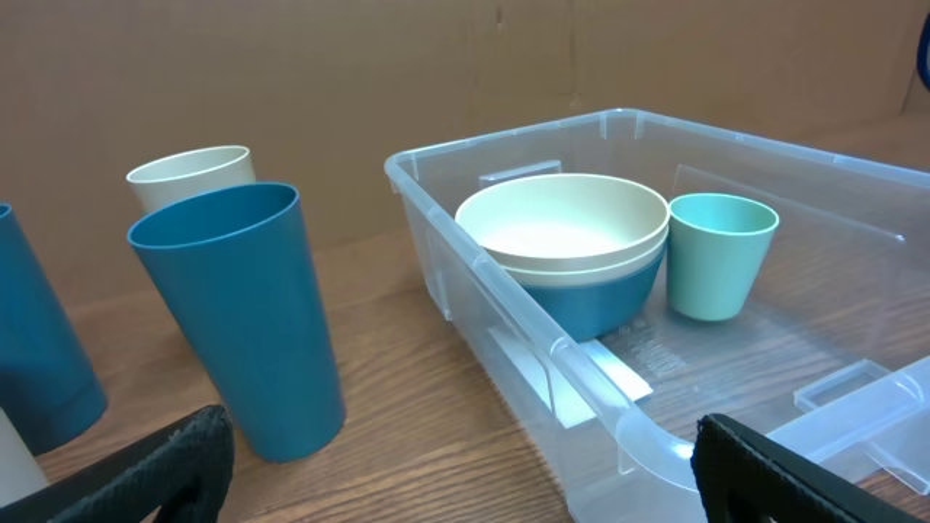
1. Taking x as the pixel column, increasing rightward, which object would argmin over x return: the mint cup at (737, 237) or the dark blue tall cup at (221, 247)?
The dark blue tall cup
2. Sweeping the gripper from the image's right edge toward its left edge, which object does it meet first, the dark blue tall cup at (221, 247) or the mint cup at (737, 237)?
The mint cup
3. Suppose the image is mirrored across its vertical midline. Is the container at (811, 368) then right or left of centre?
Left
4. Which way, right or left, should the container at (811, 368) be pushed, as seen from the camera, to bring it to the middle of the picture?
Left
